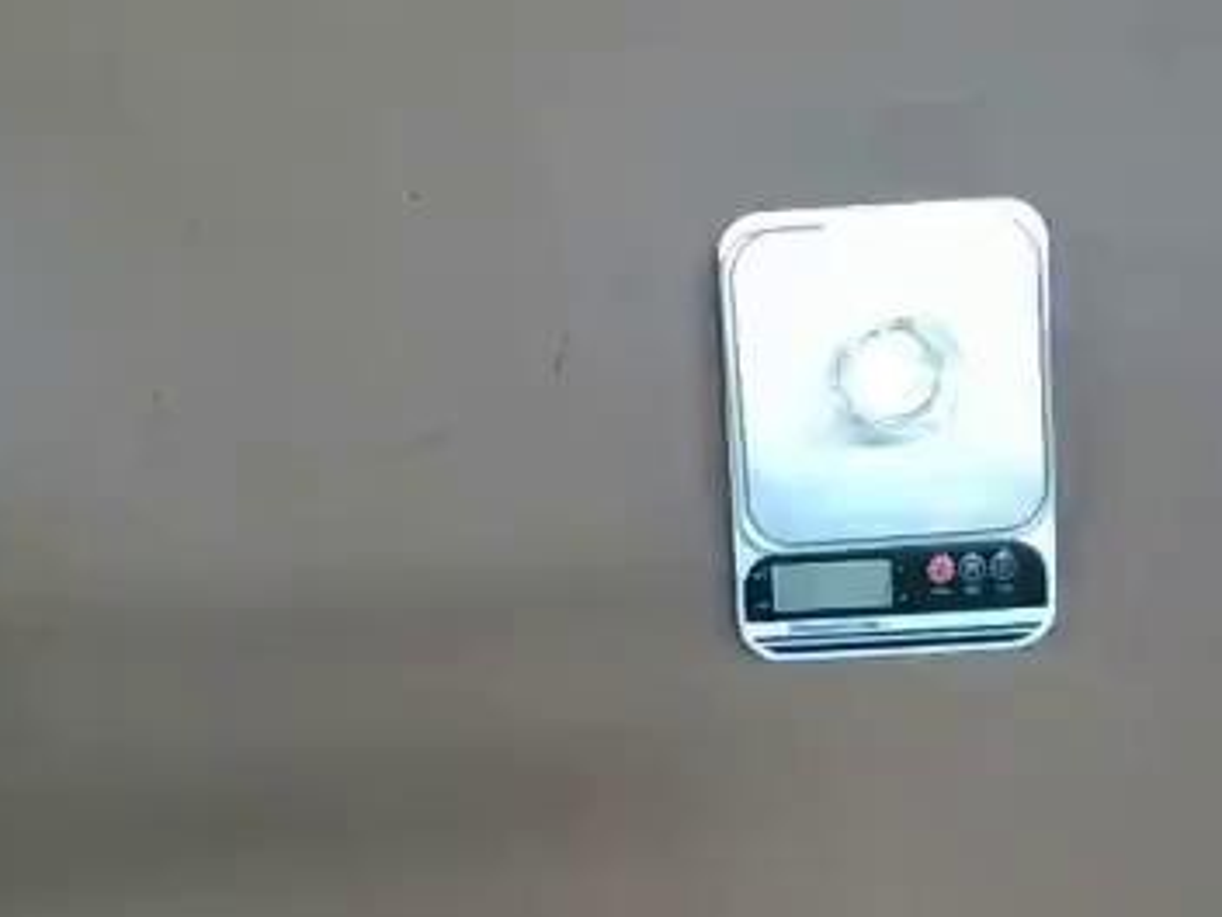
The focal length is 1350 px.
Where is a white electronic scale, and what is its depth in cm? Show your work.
Pixel: (782, 467)
Edge pixels: (880, 207), (902, 654)
Size in the image = sqrt((902 - 880)^2 + (654 - 207)^2) = 448 px
Real size: about 20.3 cm
Distance from the camera = focal length * real size / size in the image = 1350 * 20.3 / 448 = 61.2 cm
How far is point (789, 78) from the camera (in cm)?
60.9
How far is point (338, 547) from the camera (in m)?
0.643
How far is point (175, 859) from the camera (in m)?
0.664
